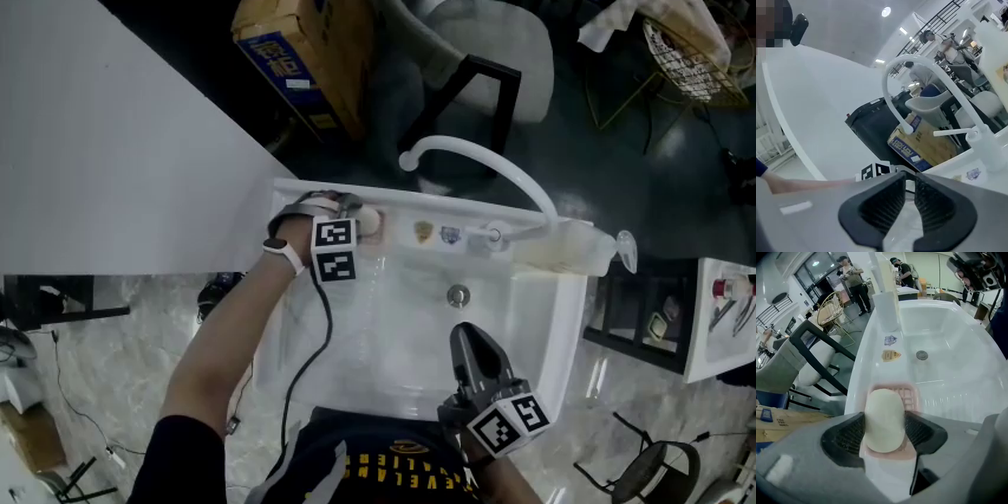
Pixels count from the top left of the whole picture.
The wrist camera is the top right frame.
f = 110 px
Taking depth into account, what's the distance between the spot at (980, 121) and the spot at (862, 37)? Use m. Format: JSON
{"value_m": 5.676}
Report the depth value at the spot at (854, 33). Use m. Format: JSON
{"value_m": 3.732}
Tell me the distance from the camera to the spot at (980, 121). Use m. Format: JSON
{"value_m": 0.147}
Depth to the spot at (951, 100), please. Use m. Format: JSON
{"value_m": 0.412}
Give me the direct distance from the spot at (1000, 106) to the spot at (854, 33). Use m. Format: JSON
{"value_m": 5.408}
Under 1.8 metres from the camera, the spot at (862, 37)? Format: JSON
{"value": false}
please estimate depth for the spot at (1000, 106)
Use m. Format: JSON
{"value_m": 0.309}
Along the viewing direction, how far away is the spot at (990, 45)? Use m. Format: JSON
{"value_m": 0.084}
